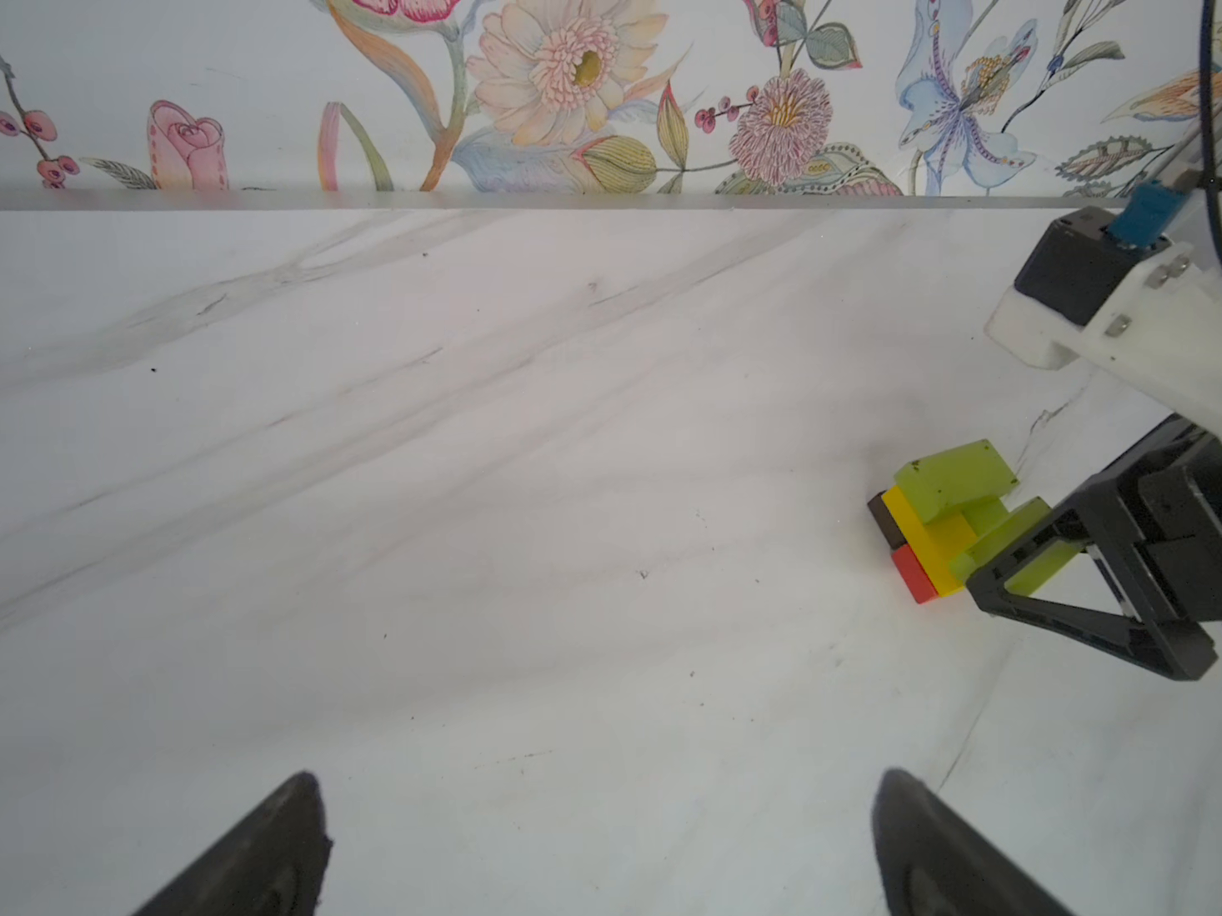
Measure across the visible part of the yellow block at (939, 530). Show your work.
True span ≈ 3.3 cm
Opposite edges: (911, 547), (963, 516)
Apparent span = √((963 − 911)² + (547 − 516)²) = 61 px
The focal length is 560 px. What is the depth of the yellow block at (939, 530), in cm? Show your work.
Depth = focal length × true span ÷ apparent span = 560 × 3.3 ÷ 61 = 30.3 cm
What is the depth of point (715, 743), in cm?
26.4
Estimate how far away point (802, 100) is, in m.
0.465
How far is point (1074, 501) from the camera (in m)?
0.195
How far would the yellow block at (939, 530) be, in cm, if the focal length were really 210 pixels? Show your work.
Depth = focal length × true span ÷ apparent span = 210 × 3.3 ÷ 61 = 11.4 cm
